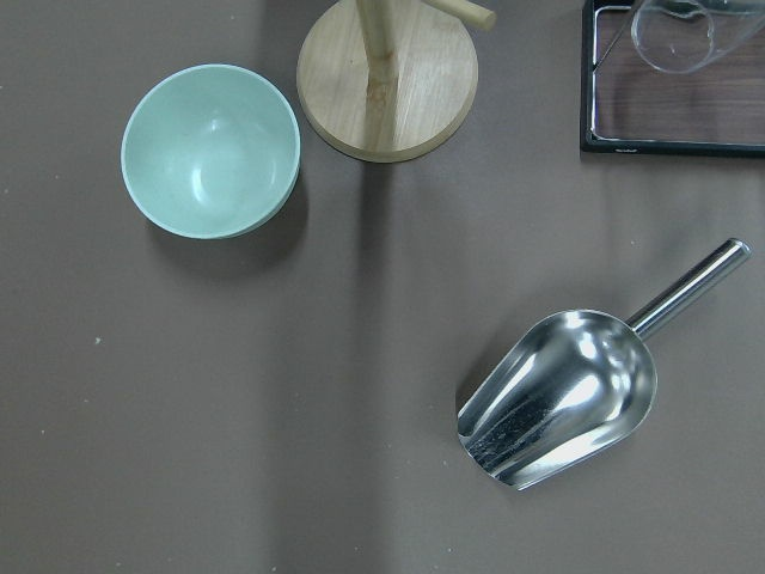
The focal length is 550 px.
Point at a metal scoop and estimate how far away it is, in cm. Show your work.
Pixel: (563, 401)
Opposite edges: (587, 310), (642, 421)
Apparent size = √((642 − 587)² + (421 − 310)²) = 124 px
Actual size ≈ 8.4 cm
Depth = focal length × actual size ÷ apparent size = 550 × 8.4 ÷ 124 = 37.3 cm
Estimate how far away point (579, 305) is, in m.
0.43
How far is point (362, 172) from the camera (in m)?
0.46
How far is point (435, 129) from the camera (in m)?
0.45
